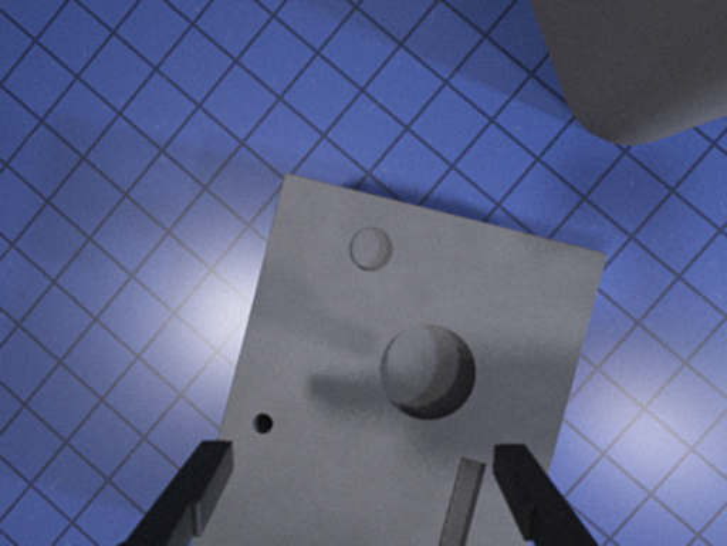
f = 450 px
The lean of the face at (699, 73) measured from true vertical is 0°.
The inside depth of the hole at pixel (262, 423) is 18 millimeters.
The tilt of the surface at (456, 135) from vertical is 90°.
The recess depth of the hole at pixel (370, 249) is 3 millimeters.
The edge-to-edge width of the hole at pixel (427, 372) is 44 millimeters.
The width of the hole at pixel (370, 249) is 20 millimeters.
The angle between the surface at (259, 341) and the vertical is 90°.
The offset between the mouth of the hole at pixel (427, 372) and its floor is 8 millimeters.
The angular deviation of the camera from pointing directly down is 3°.
